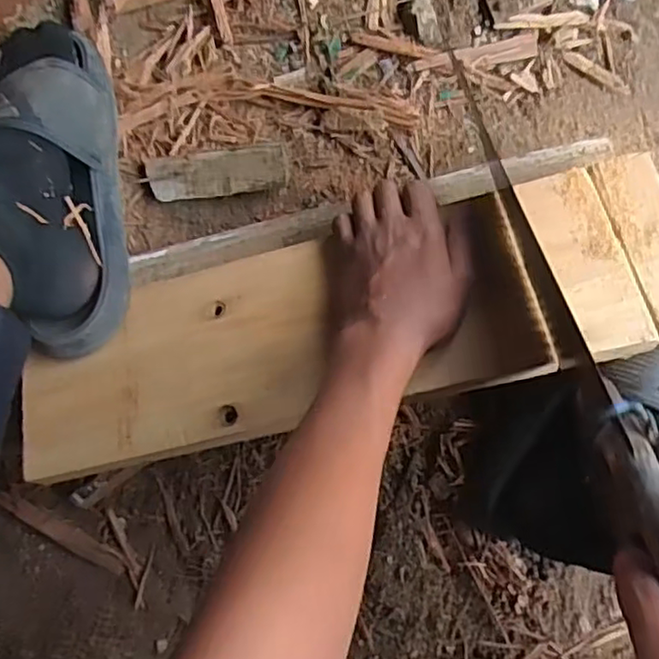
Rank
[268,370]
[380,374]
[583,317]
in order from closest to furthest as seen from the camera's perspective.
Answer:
[380,374] → [583,317] → [268,370]

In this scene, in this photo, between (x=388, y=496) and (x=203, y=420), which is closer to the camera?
(x=203, y=420)

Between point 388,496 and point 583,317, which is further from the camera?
point 388,496

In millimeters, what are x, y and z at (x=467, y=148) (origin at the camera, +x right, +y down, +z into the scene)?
(119, -156, 570)

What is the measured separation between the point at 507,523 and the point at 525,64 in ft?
1.240

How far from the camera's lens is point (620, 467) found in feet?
0.979

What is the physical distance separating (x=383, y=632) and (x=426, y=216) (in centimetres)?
34.3

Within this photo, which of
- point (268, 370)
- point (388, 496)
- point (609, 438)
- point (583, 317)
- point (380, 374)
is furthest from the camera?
point (388, 496)

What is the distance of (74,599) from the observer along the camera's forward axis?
59.1 centimetres

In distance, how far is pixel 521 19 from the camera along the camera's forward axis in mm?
560

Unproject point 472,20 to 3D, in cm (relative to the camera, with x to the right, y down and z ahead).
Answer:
(12.3, -26.5, 56.8)

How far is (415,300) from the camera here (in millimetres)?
398

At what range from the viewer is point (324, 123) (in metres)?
0.576

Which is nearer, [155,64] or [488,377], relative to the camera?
[488,377]

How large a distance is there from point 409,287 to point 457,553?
251mm

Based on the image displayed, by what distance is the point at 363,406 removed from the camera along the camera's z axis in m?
0.334

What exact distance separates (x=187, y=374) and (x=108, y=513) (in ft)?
0.671

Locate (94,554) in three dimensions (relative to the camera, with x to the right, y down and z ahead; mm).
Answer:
(-207, 198, 585)

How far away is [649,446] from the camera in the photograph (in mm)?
299

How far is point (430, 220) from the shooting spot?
1.418ft

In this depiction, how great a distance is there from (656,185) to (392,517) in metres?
0.315

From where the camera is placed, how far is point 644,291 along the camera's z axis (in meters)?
0.409

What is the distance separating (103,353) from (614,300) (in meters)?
0.350
